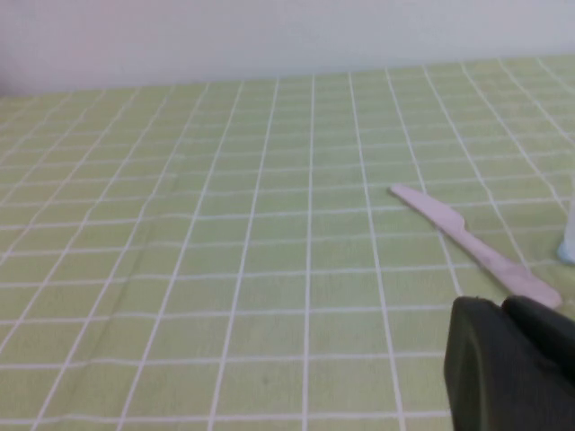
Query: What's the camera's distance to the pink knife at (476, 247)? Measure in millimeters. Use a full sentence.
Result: Measured from the camera, the pink knife at (476, 247) is 389 mm away.
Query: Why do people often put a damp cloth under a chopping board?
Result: It stops the board from sliding around while they cut.
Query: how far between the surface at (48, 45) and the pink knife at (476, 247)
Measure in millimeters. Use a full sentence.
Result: The pink knife at (476, 247) lies at a distance from the surface at (48, 45) of about 654 mm.
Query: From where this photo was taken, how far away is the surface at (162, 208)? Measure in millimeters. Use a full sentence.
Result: Along the camera's viewing axis, the surface at (162, 208) is 491 mm out.
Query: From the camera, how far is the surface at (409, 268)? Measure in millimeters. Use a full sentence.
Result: Measured from the camera, the surface at (409, 268) is 383 mm away.
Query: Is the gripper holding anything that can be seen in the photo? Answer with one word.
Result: No
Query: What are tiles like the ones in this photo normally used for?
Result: They cover surfaces such as counters, floors or walls so they are hard-wearing and easy to clean.
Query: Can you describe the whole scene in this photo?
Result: A pale green tiled surface with light grout lines fills most of the view. A long, thin pink utensil that looks like a knife lies on the right side, near a dark gripper part in the lower right corner. Part of a pale bluish-white object shows at the right edge.
